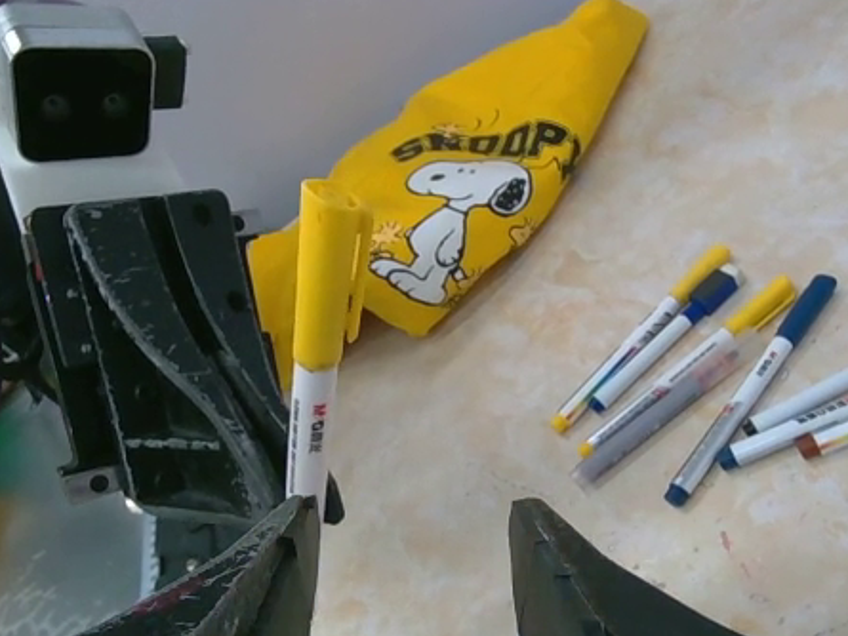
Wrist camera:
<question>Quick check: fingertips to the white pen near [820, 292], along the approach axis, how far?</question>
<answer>Approx. 20.1 centimeters.</answer>
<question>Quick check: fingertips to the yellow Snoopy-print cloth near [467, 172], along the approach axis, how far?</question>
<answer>Approx. 38.7 centimeters.</answer>
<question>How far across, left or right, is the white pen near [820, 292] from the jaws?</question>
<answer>For the white pen near [820, 292]: 19.6 centimeters to the right.</answer>
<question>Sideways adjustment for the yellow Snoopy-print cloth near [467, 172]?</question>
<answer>It comes to 2.7 centimeters to the right.</answer>
